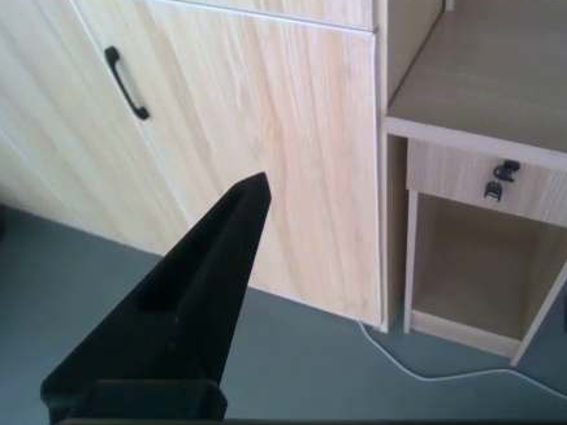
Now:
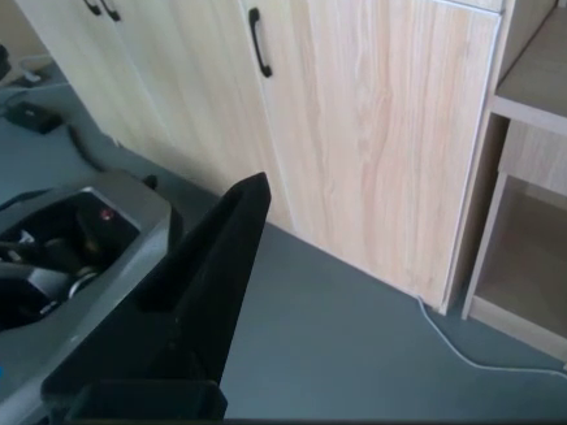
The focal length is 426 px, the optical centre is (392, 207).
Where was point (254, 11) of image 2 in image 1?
[111, 50]
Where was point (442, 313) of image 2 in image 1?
[384, 331]
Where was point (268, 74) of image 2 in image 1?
[145, 116]
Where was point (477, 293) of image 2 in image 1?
[414, 307]
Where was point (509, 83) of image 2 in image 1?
[401, 99]
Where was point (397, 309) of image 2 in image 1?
[337, 336]
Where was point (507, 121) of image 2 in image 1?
[405, 140]
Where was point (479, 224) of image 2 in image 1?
[402, 239]
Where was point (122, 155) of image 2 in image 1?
[7, 215]
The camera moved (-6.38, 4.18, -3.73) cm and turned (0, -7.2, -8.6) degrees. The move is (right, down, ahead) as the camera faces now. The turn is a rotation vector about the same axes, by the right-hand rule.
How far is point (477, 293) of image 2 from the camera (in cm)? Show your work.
Match in image 1: (414, 307)
Lens distortion: small
Corrected for the turn = (414, 307) rotated by (0, 7.2, 8.6) degrees = (453, 314)
Disparity in x = 453 − 477 = -24 px
Pixels from centre = 453 − 392 = 61 px
Depth = (focal length × move right − pixels from centre × move ahead) / disparity = (426 × (-6.38) − 61 × (-3.73)) / (-24) = (-2717.88 − (-227.53)) / (-24) = -2490.35 / (-24) = 103.8 cm
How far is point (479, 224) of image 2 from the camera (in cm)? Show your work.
Match in image 1: (402, 239)
Lens distortion: small
Corrected for the turn = (402, 239) rotated by (0, 7.2, 8.6) degrees = (451, 245)
Disparity in x = 451 − 479 = -28 px
Pixels from centre = 451 − 392 = 59 px
Depth = (focal length × move right − pixels from centre × move ahead) / disparity = (426 × (-6.38) − 59 × (-3.73)) / (-28) = (-2717.88 − (-220.07)) / (-28) = -2497.81 / (-28) = 89.2 cm
